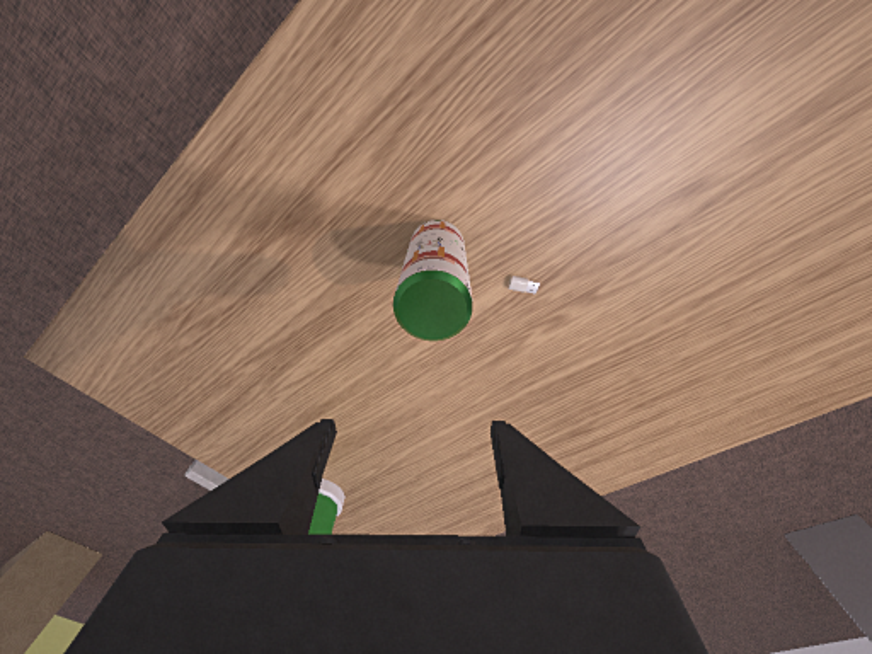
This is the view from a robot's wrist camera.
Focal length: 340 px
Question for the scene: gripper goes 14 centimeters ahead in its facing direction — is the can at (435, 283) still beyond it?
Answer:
nope
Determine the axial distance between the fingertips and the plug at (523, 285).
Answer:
22.4 centimeters
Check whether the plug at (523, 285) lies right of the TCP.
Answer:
yep
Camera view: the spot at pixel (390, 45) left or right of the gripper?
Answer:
left
